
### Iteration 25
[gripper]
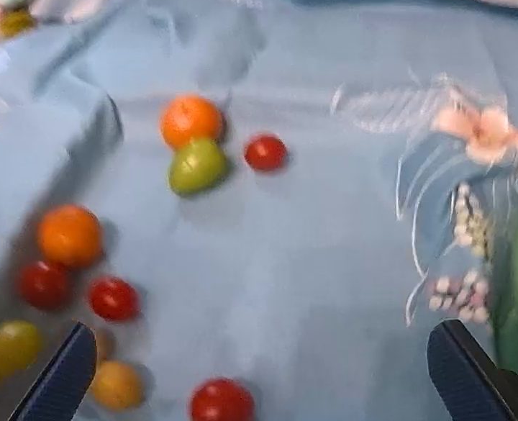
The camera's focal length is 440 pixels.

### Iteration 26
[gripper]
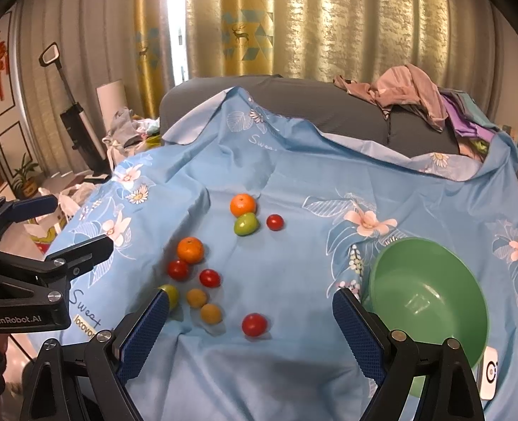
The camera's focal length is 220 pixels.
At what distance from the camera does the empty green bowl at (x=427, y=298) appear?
0.241 m

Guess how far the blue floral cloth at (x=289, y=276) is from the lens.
0.298 m

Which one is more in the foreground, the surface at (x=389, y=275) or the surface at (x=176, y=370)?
the surface at (x=176, y=370)

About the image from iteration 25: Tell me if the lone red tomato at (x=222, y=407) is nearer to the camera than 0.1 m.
no

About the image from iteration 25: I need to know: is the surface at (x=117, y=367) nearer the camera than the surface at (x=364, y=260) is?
yes

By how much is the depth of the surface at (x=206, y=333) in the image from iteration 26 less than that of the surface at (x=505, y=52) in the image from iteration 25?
0.180 m

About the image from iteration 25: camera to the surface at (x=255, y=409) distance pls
0.199 m

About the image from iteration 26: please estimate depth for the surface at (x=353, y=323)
0.081 m

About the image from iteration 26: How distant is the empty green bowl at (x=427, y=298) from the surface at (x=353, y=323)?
0.281 m

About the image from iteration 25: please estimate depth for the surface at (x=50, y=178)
0.292 m

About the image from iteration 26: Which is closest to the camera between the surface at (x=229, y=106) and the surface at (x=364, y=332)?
the surface at (x=364, y=332)

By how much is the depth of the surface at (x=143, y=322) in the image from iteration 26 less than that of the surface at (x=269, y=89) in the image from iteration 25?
0.273 m

